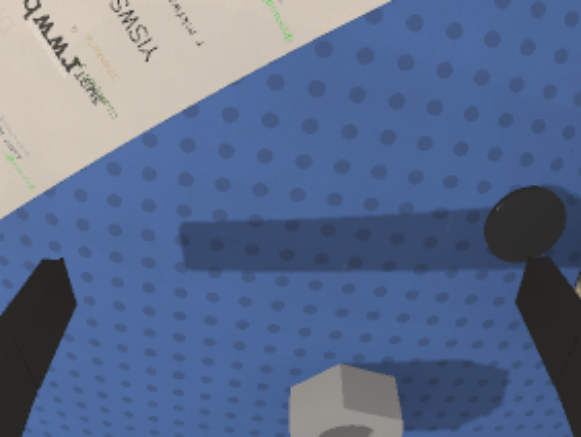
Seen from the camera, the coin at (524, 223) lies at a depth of 126 millimetres.
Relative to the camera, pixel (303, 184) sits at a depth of 123 millimetres.
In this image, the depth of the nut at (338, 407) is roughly 143 millimetres.
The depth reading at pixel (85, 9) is 101 millimetres.
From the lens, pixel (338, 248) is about 133 millimetres away.
